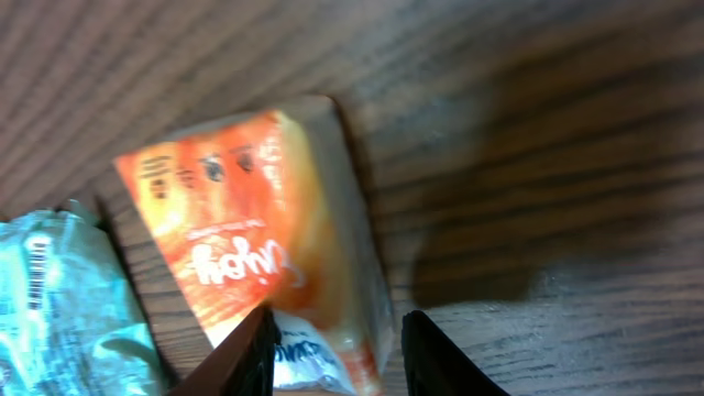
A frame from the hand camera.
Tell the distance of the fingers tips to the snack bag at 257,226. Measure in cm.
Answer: approximately 3.8 centimeters
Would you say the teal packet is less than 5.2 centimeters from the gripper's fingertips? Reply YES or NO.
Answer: NO
